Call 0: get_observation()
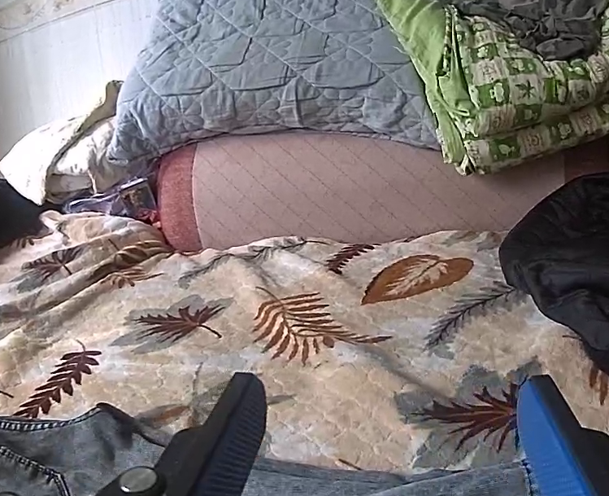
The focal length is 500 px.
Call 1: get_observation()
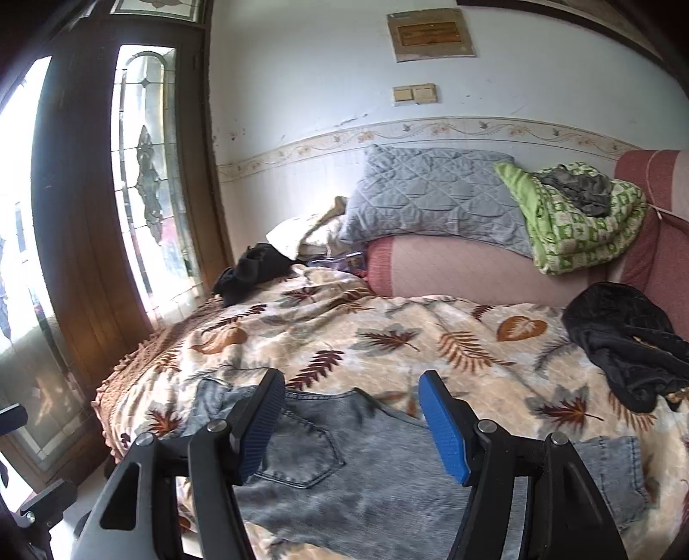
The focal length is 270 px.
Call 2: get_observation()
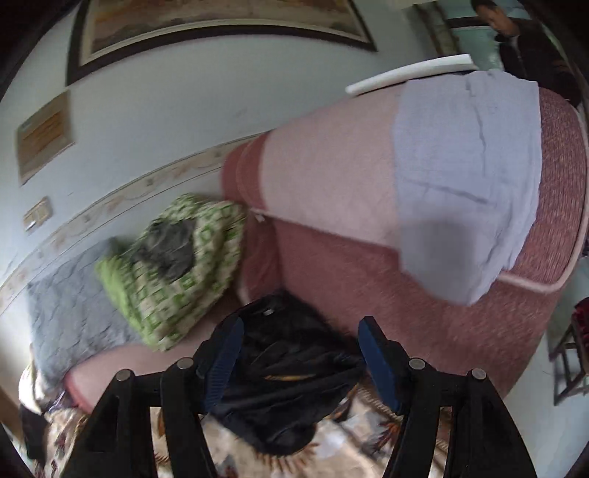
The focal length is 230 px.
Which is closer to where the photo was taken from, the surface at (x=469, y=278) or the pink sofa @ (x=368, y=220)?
surface at (x=469, y=278)
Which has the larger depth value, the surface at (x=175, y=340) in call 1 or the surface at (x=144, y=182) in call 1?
surface at (x=144, y=182) in call 1
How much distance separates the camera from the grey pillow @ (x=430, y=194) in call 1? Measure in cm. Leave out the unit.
70.7
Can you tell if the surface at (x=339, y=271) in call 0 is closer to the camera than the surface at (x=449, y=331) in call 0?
No.
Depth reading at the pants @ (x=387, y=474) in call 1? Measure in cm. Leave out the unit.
27.0
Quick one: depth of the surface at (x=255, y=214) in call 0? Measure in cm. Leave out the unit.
84.7
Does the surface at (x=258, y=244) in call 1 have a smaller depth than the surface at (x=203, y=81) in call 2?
No.
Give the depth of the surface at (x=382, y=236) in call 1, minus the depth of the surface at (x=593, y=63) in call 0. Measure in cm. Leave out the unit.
21.1
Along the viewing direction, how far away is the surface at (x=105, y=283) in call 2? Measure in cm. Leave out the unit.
50.4
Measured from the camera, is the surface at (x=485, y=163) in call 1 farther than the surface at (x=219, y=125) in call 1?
No.
